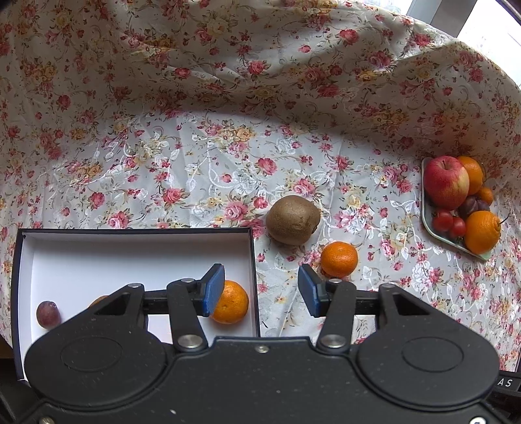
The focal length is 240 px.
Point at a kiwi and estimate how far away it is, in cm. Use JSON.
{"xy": [293, 218], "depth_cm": 23.4}
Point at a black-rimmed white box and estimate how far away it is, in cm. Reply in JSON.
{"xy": [69, 268], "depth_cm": 22.3}
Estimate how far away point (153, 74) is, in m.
0.281
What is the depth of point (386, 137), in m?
0.330
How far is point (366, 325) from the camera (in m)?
0.234
